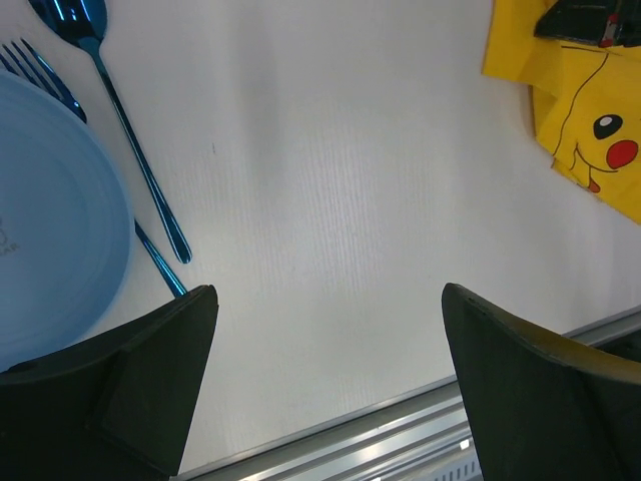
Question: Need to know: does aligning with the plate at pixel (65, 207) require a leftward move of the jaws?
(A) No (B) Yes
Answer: B

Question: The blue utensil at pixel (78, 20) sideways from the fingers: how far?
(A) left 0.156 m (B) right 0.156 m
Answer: A

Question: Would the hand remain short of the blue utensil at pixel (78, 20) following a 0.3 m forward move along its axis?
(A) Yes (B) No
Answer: B

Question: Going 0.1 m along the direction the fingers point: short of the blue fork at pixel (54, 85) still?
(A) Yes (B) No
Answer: A

